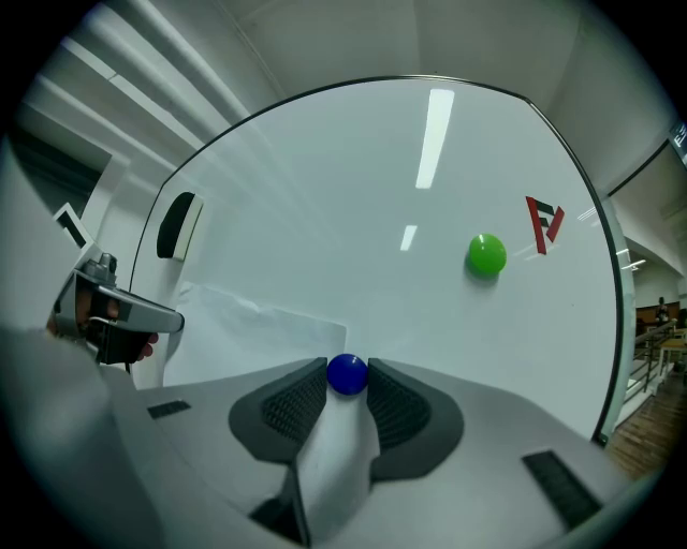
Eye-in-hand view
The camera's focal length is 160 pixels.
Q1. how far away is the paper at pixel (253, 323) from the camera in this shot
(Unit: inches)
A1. The camera is 5.4 inches from the paper at pixel (253, 323).

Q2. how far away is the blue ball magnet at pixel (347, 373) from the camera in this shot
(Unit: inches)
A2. The camera is 4.0 inches from the blue ball magnet at pixel (347, 373).

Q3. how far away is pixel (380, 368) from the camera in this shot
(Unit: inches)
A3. The camera is 3.6 inches from pixel (380, 368).

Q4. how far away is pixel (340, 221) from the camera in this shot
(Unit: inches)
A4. The camera is 5.3 inches from pixel (340, 221).

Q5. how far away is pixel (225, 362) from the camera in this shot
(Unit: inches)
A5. The camera is 5.4 inches from pixel (225, 362).

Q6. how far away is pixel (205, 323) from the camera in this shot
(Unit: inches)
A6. The camera is 6.1 inches from pixel (205, 323).

